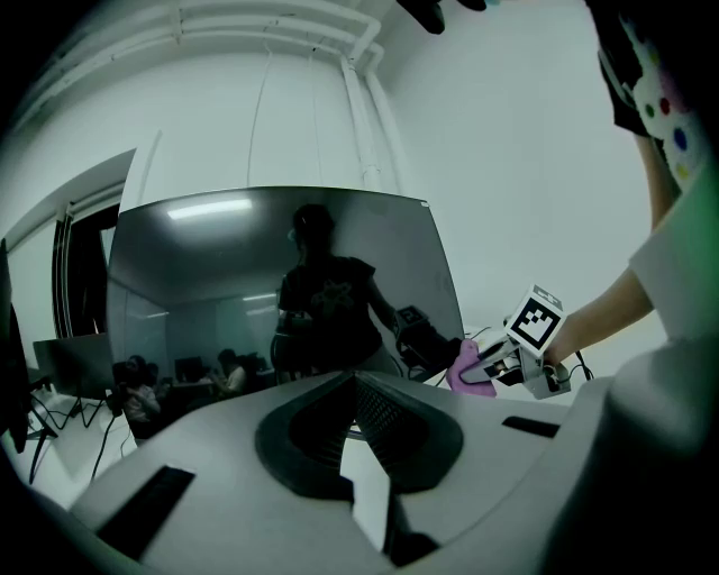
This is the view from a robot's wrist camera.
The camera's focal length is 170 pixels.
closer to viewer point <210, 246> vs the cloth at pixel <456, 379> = Point <210, 246>
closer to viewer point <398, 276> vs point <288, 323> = Point <288, 323>
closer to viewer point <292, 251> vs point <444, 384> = Point <292, 251>
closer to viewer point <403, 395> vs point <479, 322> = Point <403, 395>
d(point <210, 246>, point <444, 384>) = 22.8 inches
